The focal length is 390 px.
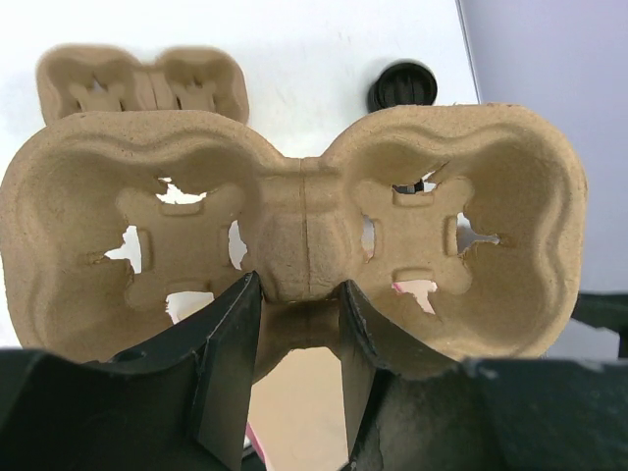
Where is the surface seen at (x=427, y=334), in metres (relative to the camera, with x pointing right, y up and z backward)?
(0.049, -0.040, -0.164)

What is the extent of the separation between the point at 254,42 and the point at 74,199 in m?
0.469

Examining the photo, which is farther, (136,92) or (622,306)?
(136,92)

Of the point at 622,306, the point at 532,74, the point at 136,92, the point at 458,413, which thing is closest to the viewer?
the point at 458,413

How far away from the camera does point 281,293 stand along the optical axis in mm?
143

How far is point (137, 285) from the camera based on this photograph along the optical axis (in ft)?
0.575

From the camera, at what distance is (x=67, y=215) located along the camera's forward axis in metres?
0.148

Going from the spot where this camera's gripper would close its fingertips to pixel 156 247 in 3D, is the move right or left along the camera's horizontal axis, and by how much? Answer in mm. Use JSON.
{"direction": "left", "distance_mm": 65}

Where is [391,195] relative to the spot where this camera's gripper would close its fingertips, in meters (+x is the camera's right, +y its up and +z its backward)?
(0.041, 0.037, -0.027)

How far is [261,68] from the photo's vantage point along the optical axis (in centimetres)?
54.2

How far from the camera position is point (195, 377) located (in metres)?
0.069

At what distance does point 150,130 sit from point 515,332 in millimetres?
161

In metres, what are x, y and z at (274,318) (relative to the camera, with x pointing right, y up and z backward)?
(-0.015, -0.030, -0.150)

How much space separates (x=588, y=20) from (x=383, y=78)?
0.348 metres

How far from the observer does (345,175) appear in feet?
0.466

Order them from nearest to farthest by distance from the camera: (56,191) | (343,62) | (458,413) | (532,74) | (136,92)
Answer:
(458,413) < (56,191) < (136,92) < (343,62) < (532,74)

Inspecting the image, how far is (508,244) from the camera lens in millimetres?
163

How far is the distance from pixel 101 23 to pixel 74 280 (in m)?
0.437

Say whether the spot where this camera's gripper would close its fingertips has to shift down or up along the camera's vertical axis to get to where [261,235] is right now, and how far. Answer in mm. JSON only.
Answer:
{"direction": "up", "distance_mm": 19}

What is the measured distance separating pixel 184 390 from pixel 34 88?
0.497m

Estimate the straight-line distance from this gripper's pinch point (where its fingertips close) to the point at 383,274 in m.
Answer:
0.047

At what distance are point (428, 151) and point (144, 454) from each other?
0.421ft

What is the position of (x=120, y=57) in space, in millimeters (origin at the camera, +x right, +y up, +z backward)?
(-206, 196, -411)

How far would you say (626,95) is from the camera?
58.6cm

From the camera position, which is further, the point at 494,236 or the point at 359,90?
the point at 359,90

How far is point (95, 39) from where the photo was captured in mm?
449

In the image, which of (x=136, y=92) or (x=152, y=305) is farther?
(x=136, y=92)
